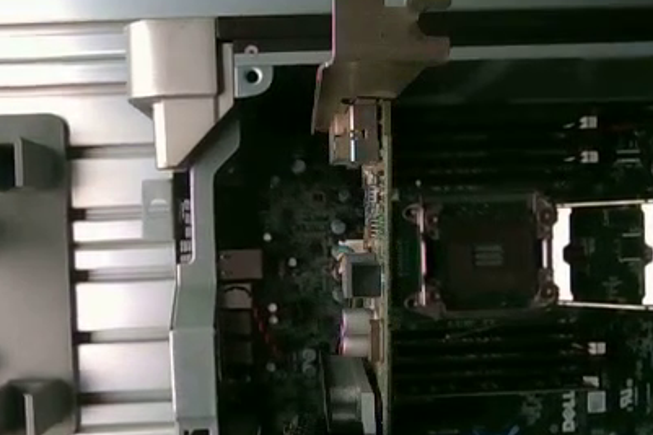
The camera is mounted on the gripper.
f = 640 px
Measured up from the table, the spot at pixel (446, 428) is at 0.018 metres.
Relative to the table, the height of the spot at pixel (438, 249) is 0.020 metres.
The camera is 0.412 metres above the table.
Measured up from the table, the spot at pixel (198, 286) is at 0.153 metres.
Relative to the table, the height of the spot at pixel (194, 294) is 0.156 metres.
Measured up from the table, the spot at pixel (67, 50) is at 0.000 metres.
